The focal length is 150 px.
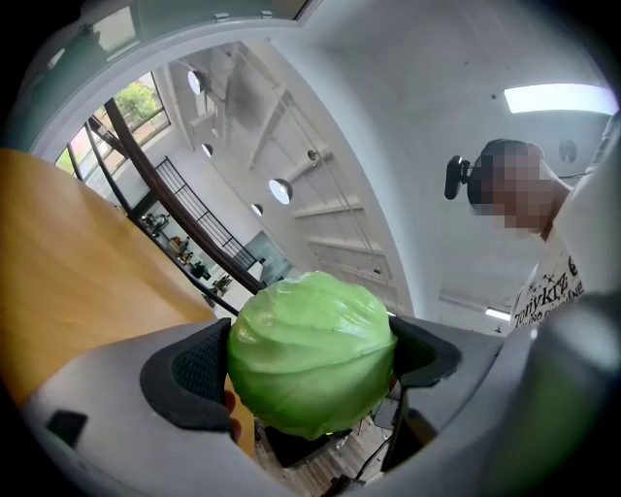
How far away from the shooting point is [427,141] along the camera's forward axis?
1589 mm

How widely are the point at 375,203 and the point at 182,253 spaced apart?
777.5 cm

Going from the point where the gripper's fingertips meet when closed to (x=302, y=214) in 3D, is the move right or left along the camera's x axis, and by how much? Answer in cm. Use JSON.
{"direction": "left", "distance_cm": 39.2}

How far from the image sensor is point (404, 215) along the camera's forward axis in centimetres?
153.7

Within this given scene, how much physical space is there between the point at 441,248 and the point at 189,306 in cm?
386.8

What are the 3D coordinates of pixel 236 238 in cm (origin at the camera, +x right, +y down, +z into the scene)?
(-342.9, -41.8, 627.4)

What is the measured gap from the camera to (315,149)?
2.363 m

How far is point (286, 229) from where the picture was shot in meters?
7.316

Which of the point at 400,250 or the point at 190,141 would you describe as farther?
the point at 190,141

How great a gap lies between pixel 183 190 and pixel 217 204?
1.559 meters

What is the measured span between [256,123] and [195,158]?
350.1 centimetres

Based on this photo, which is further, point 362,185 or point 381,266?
point 381,266

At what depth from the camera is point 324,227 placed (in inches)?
234.60

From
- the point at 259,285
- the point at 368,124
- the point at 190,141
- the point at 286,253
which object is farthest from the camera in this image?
the point at 286,253

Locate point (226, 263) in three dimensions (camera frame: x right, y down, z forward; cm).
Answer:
(-46.4, 8.9, 73.7)

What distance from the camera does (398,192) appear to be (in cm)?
143.3

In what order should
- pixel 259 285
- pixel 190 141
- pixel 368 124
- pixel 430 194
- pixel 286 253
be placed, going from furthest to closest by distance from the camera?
pixel 286 253, pixel 190 141, pixel 430 194, pixel 368 124, pixel 259 285

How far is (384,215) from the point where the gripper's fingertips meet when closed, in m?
1.458

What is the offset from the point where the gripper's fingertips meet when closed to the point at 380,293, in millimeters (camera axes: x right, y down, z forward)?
(2948, 1913, 5610)

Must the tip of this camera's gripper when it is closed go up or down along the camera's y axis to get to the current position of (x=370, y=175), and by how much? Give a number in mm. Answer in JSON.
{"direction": "up", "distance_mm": 693}

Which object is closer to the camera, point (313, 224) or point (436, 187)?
point (436, 187)

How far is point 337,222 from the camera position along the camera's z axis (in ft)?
16.664

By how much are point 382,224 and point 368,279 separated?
189.57 inches

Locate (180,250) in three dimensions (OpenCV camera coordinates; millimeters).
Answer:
(-5963, 162, 5415)

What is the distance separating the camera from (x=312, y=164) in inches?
137.06

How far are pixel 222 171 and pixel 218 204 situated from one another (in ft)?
4.882

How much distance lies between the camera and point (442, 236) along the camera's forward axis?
8.066ft
